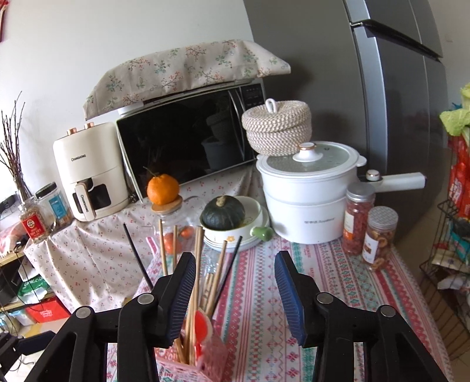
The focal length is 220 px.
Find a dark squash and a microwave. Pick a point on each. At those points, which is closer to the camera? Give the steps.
Dark squash: at (223, 213), depth ~ 49.1 cm
Microwave: at (188, 141), depth ~ 60.7 cm
Compare the depths: 49.1 < 60.7
Answer: dark squash
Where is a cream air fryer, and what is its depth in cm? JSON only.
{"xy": [90, 169], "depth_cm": 55.5}
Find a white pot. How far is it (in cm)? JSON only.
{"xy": [308, 194], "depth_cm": 39.9}
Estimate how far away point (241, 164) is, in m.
0.699
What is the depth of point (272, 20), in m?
0.647
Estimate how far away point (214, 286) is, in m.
0.230
